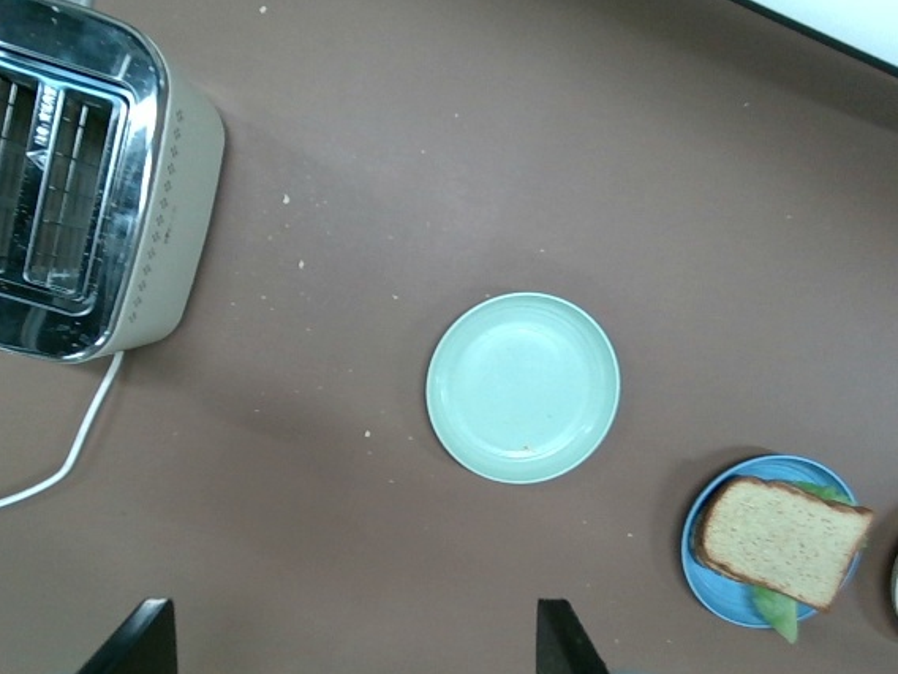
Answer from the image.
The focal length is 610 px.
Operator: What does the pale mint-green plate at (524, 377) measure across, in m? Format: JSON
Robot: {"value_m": 0.198}
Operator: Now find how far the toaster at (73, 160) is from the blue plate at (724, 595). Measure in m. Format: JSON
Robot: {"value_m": 0.764}
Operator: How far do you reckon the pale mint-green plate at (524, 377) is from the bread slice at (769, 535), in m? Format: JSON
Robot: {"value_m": 0.300}
